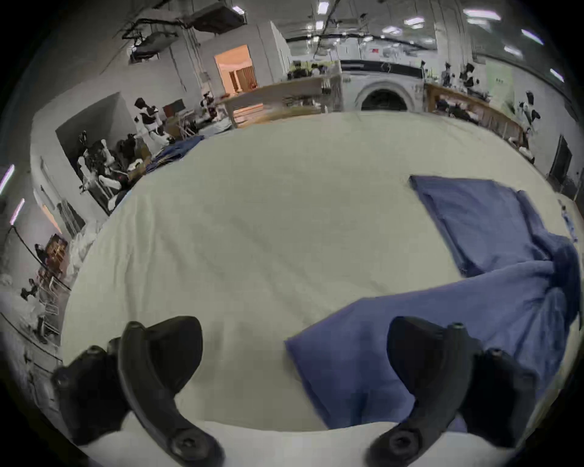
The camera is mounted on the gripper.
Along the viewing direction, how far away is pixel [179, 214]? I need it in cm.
28.2
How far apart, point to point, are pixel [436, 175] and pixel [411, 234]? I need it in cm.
16.8
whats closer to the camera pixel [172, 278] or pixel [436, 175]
pixel [172, 278]
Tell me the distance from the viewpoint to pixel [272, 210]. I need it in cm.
23.4
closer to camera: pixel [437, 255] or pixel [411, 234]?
pixel [437, 255]
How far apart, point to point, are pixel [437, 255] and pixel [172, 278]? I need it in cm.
32.0
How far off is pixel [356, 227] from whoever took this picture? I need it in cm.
19.0
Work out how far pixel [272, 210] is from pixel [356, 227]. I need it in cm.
11.1
